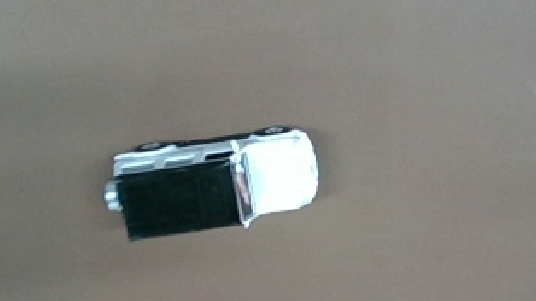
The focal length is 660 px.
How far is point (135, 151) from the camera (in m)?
0.427
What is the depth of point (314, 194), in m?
0.451
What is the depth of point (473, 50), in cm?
42.2
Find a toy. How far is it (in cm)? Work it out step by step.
Pixel: (210, 185)
Opposite edges: (206, 140), (217, 228)
Apparent size = √((217 - 206)² + (228 - 140)²) = 89 px
Actual size ≈ 5.6 cm
Distance = focal length × actual size / apparent size = 660 × 5.6 / 89 = 41.5 cm
